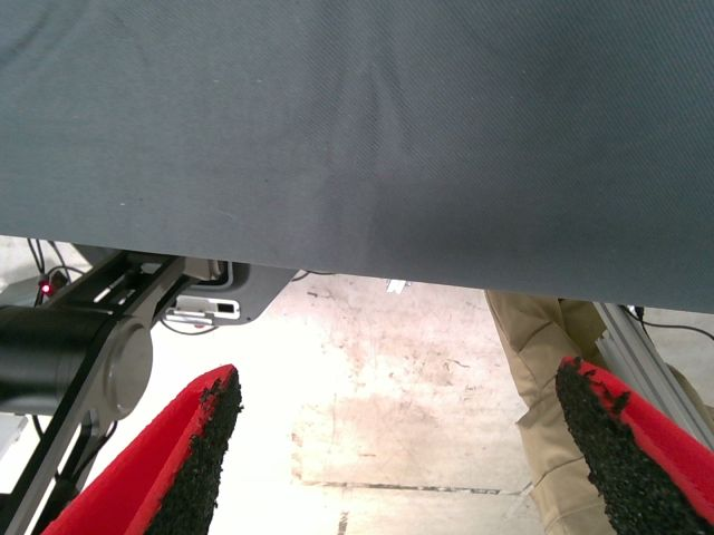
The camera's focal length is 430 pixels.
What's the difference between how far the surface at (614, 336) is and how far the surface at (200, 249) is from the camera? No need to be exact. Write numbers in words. Six hundred sixty-five millimetres
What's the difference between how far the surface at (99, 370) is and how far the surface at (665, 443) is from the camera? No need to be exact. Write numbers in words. Three hundred ninety-six millimetres
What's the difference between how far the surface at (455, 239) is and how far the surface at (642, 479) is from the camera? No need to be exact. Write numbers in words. One hundred twenty-seven millimetres
